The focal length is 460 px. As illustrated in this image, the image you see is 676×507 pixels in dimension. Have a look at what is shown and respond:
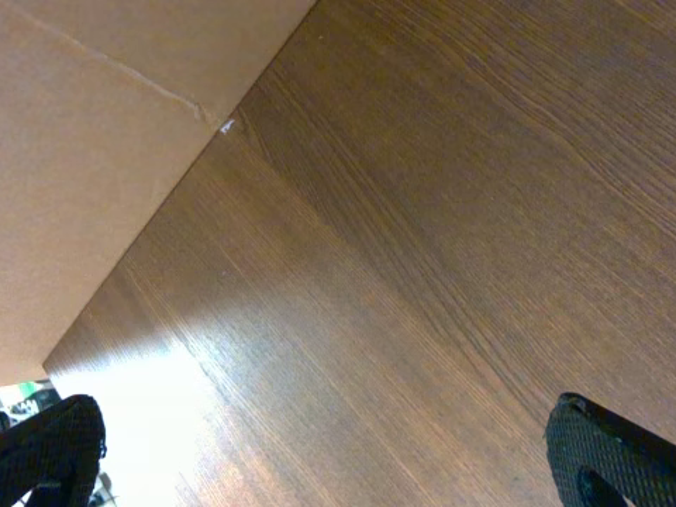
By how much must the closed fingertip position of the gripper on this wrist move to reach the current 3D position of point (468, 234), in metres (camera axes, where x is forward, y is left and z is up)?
(0.282, -0.109, 0.050)

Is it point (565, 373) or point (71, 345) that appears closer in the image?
point (565, 373)

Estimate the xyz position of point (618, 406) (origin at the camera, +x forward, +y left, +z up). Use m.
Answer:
(0.330, -0.203, -0.110)

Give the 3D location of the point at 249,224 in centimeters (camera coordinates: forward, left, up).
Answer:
(45.6, 8.8, 2.9)

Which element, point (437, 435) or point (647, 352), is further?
point (437, 435)

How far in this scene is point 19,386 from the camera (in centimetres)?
55.8

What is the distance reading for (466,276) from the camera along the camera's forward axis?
37.6cm

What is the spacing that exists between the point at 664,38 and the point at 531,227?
16.3cm

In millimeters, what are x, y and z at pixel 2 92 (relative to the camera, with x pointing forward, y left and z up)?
(303, 227, 109)

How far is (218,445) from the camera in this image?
45.7 cm

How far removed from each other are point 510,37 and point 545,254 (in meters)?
0.18

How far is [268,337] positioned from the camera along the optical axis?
17.38 inches

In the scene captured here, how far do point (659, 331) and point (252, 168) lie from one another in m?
0.37

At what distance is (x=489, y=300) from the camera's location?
1.207 ft

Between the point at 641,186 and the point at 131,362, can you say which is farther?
the point at 131,362

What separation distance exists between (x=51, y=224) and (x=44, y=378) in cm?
26.6

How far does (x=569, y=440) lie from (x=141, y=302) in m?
0.49

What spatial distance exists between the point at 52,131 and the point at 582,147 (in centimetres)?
40.7

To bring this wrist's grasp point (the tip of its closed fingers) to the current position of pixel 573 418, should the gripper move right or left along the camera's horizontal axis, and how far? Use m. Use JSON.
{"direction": "right", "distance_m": 0.047}

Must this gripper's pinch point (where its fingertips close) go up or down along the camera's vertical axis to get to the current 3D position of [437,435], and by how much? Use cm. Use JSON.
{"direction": "down", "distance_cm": 11.6}

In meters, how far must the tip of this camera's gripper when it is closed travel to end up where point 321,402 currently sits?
0.34

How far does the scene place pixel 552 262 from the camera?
1.154 ft

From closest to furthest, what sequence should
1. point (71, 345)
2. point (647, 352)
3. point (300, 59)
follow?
point (647, 352) → point (300, 59) → point (71, 345)

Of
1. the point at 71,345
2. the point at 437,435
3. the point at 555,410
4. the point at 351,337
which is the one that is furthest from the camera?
the point at 71,345

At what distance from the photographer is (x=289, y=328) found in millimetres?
433

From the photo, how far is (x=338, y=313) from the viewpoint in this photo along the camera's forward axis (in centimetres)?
41.5

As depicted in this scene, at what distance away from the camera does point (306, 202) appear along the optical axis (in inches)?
17.10
